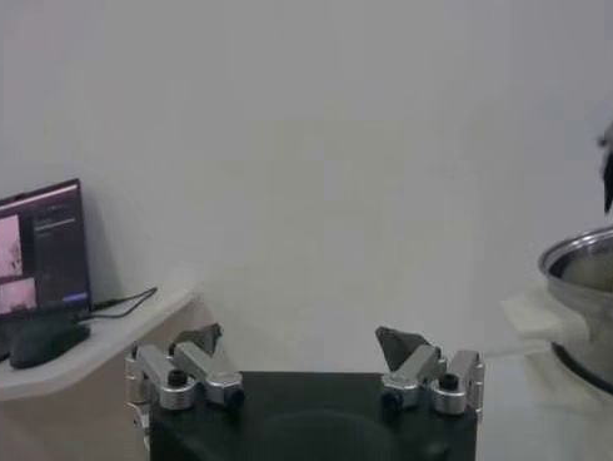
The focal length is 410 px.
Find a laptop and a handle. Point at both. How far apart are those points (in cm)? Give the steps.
Laptop: at (15, 269), depth ≈ 79.7 cm
Handle: at (543, 321), depth ≈ 31.2 cm
Offset in the image plane ≈ 72.5 cm
Depth offset = 79.7 - 31.2 = 48.5 cm
Straight-line distance = √(offset in the image plane² + depth offset²) = √(72.5² + 48.5²) = 87.2 cm
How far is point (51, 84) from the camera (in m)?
0.79
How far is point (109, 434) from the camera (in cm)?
83.6
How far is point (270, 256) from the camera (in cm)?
72.7
